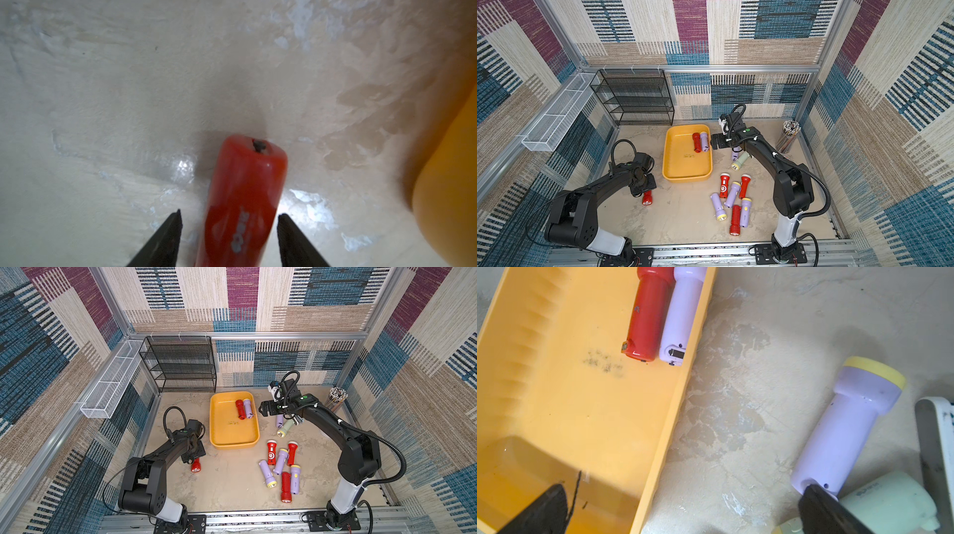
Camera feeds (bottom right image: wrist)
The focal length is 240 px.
Q: Compute the lateral displacement of the yellow storage box at x=568, y=375 from the center of the fingertips.
A: 159 millimetres left.
Q: How far laterally do the gripper fingers have to travel to be aligned with the lilac flashlight at x=848, y=426?
A: 134 millimetres right.
Q: The yellow storage box at x=568, y=375 — how far ahead of the fingertips along the approach axis?
A: About 220 millimetres.
Q: With 50 millimetres more along my pointing direction, would I still be short of the lilac flashlight at x=848, y=426?
A: Yes.
